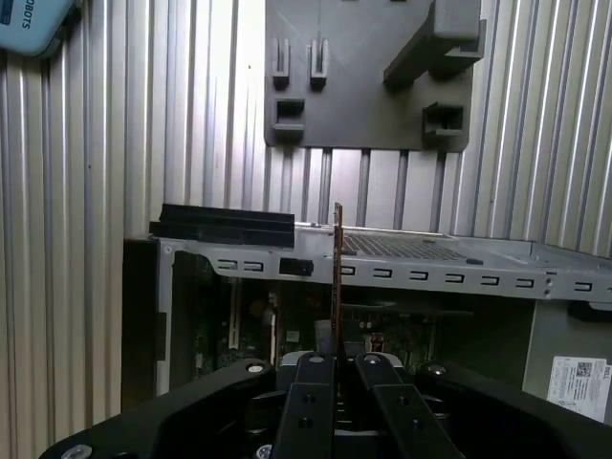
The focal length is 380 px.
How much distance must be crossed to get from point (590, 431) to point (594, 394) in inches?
9.22

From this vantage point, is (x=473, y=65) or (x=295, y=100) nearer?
(x=295, y=100)

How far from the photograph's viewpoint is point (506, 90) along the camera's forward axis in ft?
1.250

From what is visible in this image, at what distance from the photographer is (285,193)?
384mm

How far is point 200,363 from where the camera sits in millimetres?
387

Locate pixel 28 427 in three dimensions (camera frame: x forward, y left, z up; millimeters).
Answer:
(405, 301, -210)

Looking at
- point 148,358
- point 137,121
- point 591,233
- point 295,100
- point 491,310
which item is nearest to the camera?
point 148,358

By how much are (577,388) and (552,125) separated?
263 millimetres

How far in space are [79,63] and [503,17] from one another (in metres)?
0.419

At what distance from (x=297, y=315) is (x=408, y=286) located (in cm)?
18.5

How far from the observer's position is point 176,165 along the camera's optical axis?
14.80 inches

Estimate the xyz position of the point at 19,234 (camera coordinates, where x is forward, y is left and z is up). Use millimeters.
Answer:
(378, 291, -1)

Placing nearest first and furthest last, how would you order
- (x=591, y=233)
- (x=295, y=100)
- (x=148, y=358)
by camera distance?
(x=148, y=358) → (x=295, y=100) → (x=591, y=233)

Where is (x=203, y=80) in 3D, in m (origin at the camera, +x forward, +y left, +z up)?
(0.368, 0.101, 0.149)

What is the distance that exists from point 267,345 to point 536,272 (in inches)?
9.82

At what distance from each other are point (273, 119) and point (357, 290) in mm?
181

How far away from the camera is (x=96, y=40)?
359 mm

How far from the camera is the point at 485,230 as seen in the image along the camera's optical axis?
1.301ft

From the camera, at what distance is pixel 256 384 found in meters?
0.108

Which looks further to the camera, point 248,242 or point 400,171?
point 400,171

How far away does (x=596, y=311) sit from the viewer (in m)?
0.236

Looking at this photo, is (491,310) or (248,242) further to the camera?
(491,310)

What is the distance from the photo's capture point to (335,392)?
4.04 inches
